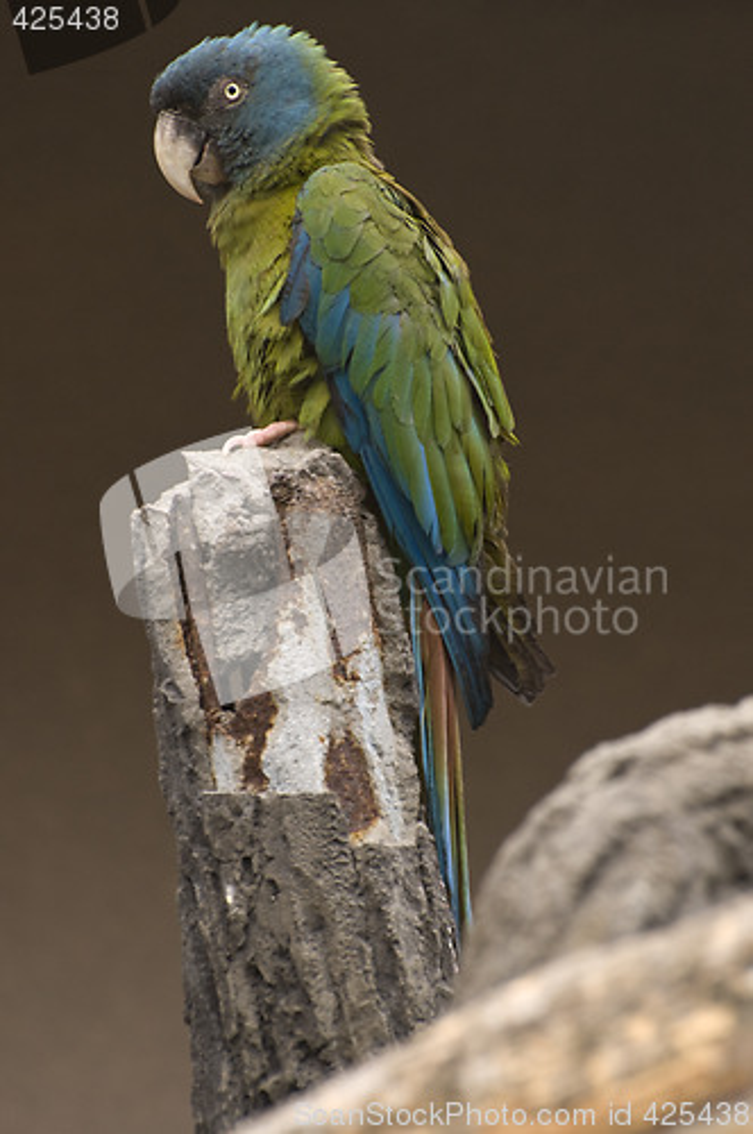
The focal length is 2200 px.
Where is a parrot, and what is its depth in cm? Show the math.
Pixel: (361, 364)
Edges: (239, 37), (470, 915)
Size in the image = √((470 - 239)² + (915 - 37)²) = 908 px
Real size ≈ 39.0 cm
Depth = focal length · real size / size in the image = 2200 · 39.0 / 908 = 94.5 cm
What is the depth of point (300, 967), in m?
0.769
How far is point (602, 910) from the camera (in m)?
0.554
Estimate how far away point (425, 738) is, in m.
0.873
